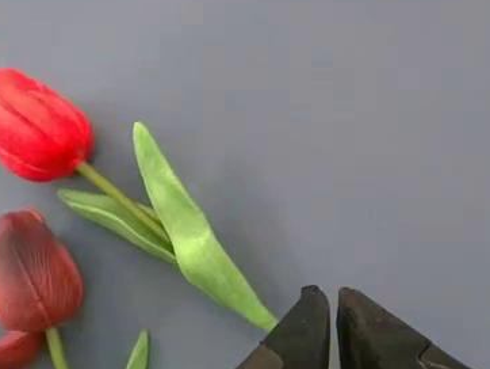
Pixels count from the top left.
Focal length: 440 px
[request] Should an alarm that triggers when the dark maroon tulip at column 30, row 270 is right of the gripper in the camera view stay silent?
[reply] yes
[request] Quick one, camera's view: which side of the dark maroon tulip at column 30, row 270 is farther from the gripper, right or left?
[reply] left
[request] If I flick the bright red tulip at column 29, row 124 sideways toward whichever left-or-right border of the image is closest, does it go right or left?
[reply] left
